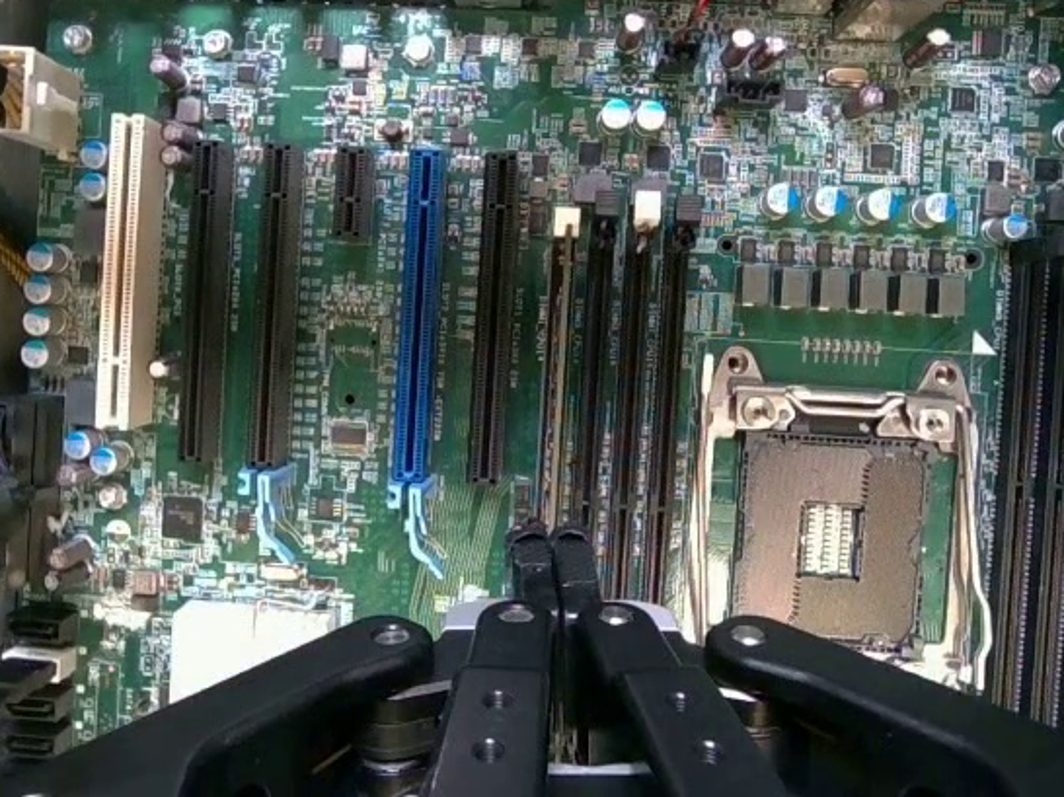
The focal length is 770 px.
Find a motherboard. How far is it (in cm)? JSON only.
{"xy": [404, 281], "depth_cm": 21.0}
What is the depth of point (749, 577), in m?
0.209
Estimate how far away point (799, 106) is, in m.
0.209
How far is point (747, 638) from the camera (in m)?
0.103
